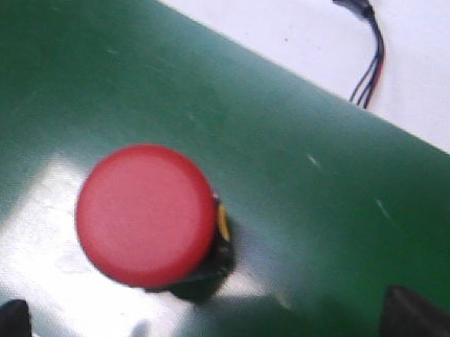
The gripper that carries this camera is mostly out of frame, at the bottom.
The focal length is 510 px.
sideways and up-down end effector shift to the red button @ (145, 204): Left 1.5 centimeters, then up 2.6 centimeters
axial distance tip to the red button @ (145, 204): 1.3 centimeters
